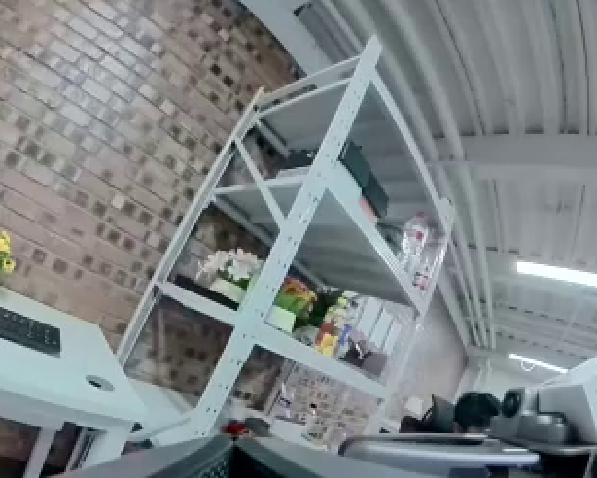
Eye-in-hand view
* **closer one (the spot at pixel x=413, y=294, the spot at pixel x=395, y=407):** the spot at pixel x=413, y=294
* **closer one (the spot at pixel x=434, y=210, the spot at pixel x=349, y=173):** the spot at pixel x=349, y=173
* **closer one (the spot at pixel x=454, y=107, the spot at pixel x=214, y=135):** the spot at pixel x=214, y=135
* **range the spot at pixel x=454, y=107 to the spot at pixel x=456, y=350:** 386 cm
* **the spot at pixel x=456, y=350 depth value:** 450 cm
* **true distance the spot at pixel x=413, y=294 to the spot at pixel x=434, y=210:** 40 cm
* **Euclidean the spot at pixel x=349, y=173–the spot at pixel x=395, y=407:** 312 cm
